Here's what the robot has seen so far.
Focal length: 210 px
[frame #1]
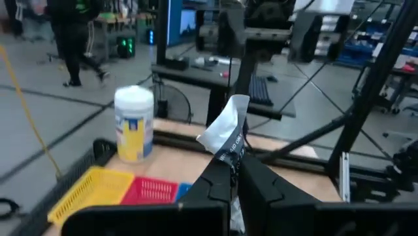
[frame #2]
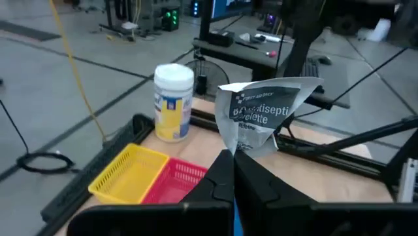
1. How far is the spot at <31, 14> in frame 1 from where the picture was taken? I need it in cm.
451
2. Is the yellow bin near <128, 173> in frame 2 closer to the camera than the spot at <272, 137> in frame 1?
yep
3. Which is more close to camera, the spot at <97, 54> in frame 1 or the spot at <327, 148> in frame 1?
spot at <327, 148> in frame 1
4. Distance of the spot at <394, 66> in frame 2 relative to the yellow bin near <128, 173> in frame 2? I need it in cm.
577
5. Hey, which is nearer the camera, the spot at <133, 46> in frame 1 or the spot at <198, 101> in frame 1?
spot at <198, 101> in frame 1
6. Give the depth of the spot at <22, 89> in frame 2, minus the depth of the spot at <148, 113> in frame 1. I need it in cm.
165
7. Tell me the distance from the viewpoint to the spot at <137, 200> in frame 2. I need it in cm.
48
